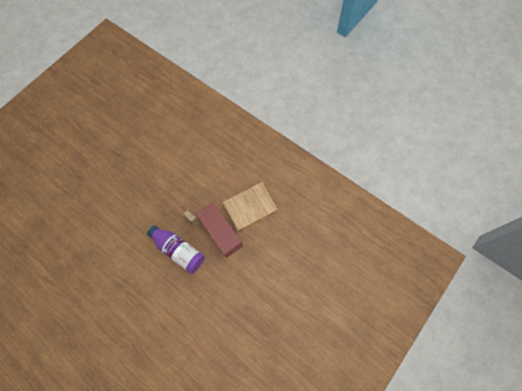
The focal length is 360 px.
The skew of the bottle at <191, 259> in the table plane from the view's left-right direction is 36°.
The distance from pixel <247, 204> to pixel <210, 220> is 10.4 cm.
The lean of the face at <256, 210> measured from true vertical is 90°.
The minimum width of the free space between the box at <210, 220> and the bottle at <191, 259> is 3.9 cm.
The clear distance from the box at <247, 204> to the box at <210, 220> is 1.0 cm.
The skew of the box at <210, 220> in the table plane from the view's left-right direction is 54°.
